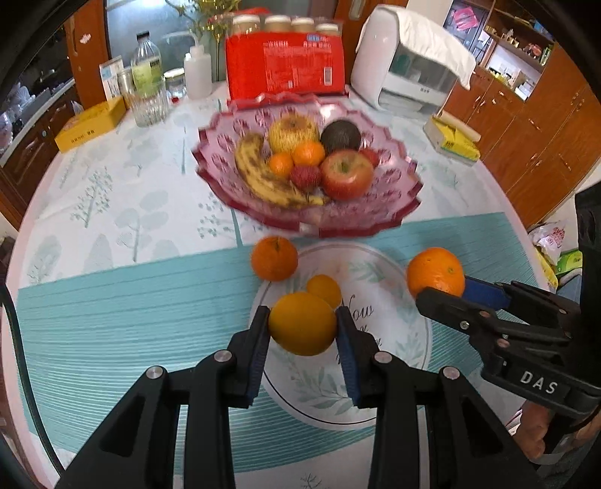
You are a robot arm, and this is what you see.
In the comparison between point <230, 400> and point <283, 290>, the closer to the camera is point <230, 400>.
Between point <283, 290> and point <120, 150>, the distance is 39.3 cm.
The camera's distance to point <120, 150> is greater than its distance to point <188, 354> by 11.2 cm.
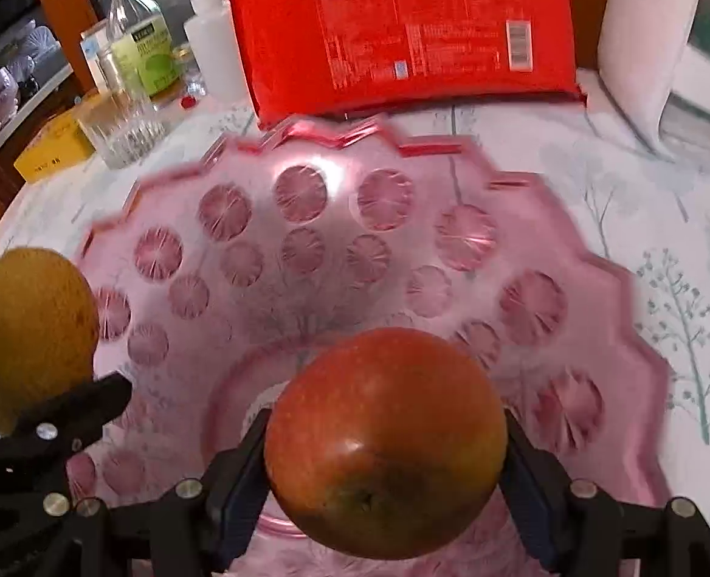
In the comparison between point <385, 352> and point <242, 332>, the closer to the camera is point <385, 352>.
Between point <459, 444> and point <385, 352>, the distance is 2.8 cm.
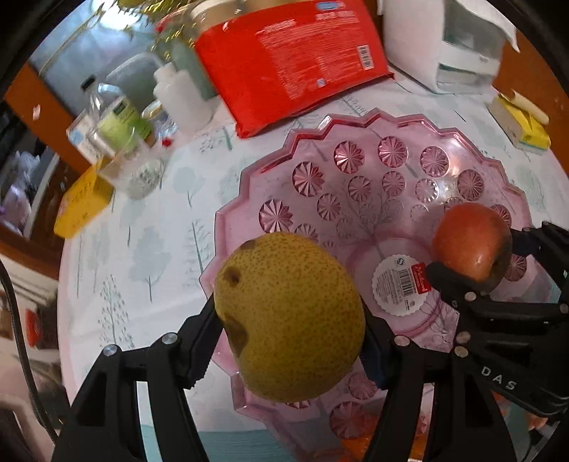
In the comparison between point <162, 221> and point <260, 195>, the closer to the camera is point <260, 195>.
Between point <217, 397> and point <260, 195>, the distance is 18.5 cm.
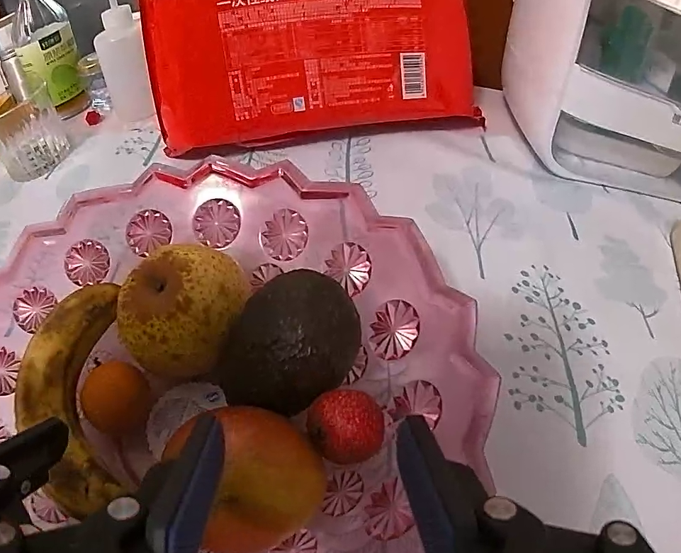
In the comparison between point <198, 312> and point <507, 287>, the closer to the camera is point <198, 312>.
Between point <3, 40> and point <213, 199>, the distance is 50.4 cm.
